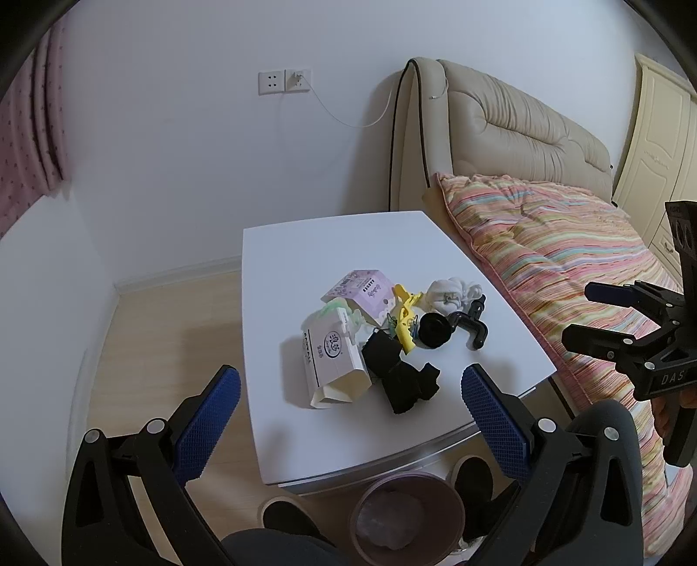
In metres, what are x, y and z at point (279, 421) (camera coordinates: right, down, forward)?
(-0.063, 0.111, 0.211)

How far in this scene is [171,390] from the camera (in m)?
0.67

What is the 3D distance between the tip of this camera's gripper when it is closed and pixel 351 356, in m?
0.07

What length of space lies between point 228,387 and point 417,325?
8.76 inches

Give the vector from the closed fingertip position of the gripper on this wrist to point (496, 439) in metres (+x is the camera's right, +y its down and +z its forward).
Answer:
(0.049, 0.014, -0.060)

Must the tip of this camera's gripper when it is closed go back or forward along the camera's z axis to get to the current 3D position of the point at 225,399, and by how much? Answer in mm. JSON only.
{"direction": "back", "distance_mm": 41}

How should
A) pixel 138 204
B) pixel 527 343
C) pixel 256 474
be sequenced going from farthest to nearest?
1. pixel 138 204
2. pixel 256 474
3. pixel 527 343

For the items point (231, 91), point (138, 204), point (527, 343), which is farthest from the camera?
point (138, 204)

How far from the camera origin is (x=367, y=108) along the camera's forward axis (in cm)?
77.9

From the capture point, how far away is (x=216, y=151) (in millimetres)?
731

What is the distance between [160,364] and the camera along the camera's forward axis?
72.5cm

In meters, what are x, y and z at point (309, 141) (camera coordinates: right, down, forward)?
(-0.149, -0.534, 0.815)

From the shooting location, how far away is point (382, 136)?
0.87 metres

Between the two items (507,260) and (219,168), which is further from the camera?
(219,168)

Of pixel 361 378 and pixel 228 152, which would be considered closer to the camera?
pixel 361 378

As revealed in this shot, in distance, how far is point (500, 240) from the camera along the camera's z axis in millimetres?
588

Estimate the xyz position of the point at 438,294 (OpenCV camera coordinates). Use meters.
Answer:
(0.102, -0.001, 0.304)

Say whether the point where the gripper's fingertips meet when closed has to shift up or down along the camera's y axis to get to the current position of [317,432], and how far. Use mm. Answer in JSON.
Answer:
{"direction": "down", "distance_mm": 83}

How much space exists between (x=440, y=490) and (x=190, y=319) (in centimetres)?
95.8

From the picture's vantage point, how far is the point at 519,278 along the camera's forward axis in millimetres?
518

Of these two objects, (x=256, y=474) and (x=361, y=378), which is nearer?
(x=361, y=378)

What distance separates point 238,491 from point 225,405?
2.174 ft

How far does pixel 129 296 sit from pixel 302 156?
991mm

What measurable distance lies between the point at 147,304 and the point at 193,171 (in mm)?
590

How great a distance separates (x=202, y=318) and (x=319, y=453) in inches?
34.34

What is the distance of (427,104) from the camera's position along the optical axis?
64.7 centimetres

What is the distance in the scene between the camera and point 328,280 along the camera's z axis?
1.134 feet
